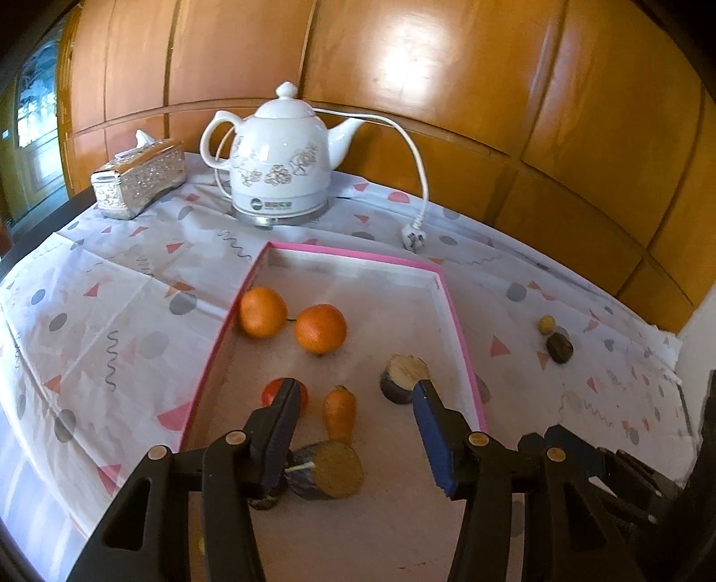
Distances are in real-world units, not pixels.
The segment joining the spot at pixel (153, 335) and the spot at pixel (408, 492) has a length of 242 millimetres.
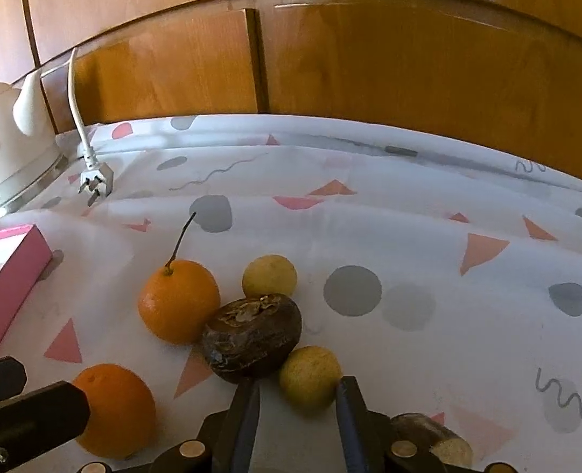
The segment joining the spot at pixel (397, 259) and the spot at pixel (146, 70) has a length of 355 millimetres.
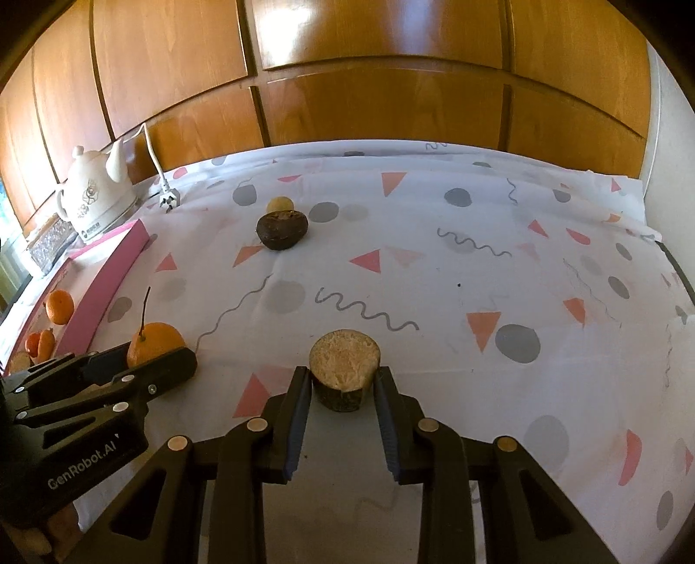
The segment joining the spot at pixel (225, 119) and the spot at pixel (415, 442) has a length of 496 millimetres.
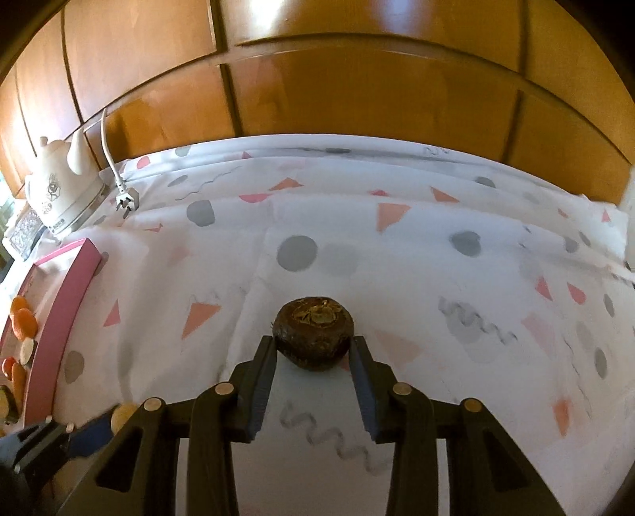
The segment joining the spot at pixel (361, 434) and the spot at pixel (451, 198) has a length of 229 millimetres.
